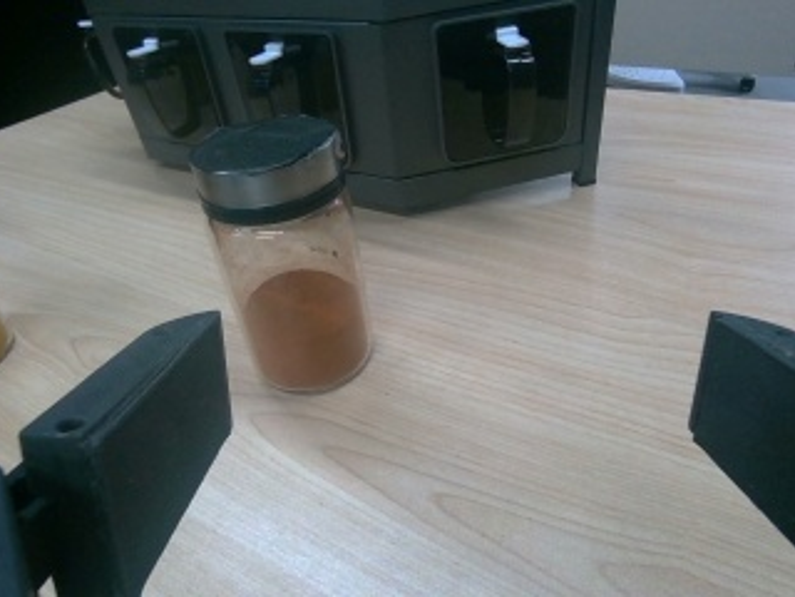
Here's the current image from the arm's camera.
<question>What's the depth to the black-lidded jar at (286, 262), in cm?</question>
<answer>Maybe 20.2 cm.</answer>
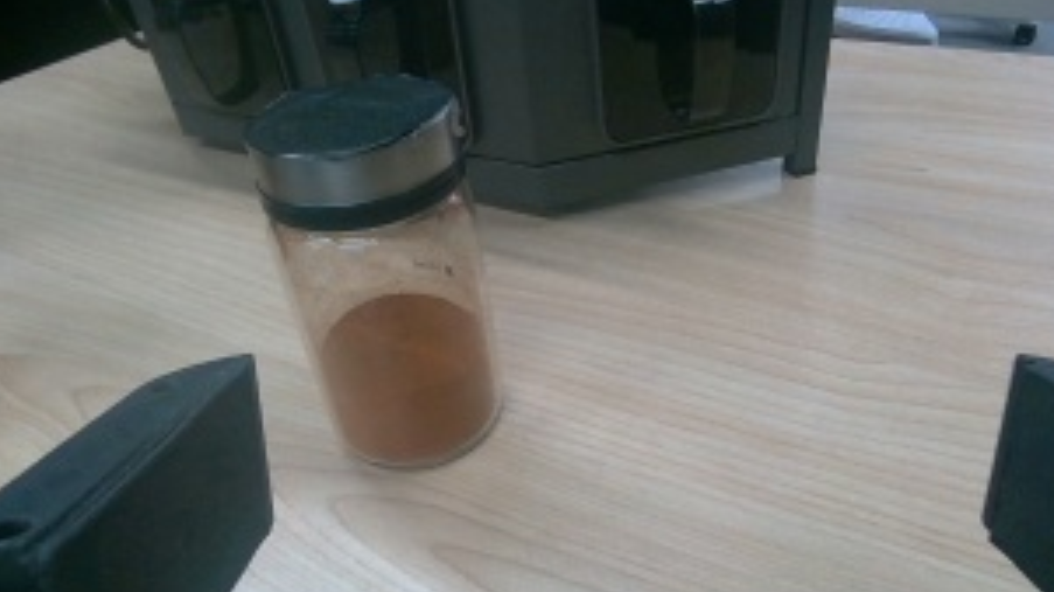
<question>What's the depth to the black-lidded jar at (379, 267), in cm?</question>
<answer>Maybe 19.8 cm.</answer>
